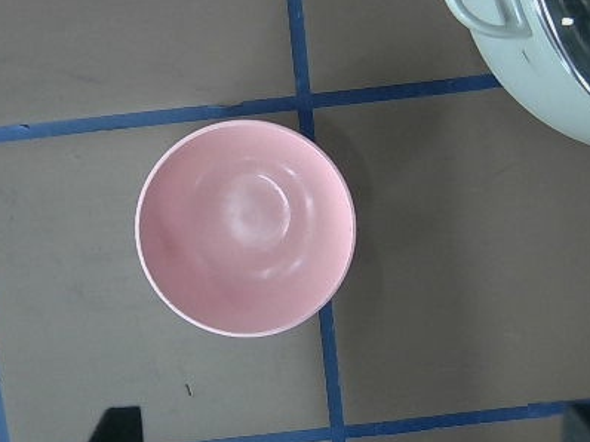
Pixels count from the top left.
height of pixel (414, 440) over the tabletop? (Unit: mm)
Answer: 0 mm
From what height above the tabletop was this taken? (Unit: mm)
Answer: 462 mm
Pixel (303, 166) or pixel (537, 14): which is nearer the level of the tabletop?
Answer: pixel (303, 166)
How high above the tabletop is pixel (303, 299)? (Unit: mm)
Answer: 44 mm
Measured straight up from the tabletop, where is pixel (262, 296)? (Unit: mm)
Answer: 28 mm
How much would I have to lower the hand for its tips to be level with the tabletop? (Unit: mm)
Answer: 311 mm
